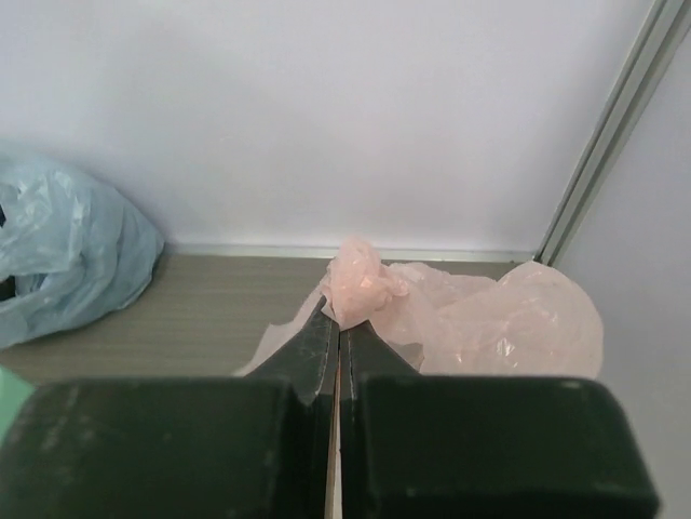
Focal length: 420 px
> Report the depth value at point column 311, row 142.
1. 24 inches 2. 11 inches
1
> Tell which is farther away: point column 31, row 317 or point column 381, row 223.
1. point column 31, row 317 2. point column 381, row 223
2
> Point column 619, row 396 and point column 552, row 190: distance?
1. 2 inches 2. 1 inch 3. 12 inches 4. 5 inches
3
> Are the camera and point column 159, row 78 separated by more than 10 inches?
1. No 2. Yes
2
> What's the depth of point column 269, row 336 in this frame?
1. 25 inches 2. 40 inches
1
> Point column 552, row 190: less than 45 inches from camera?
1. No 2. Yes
2
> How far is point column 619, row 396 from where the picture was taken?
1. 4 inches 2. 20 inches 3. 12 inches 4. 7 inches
2
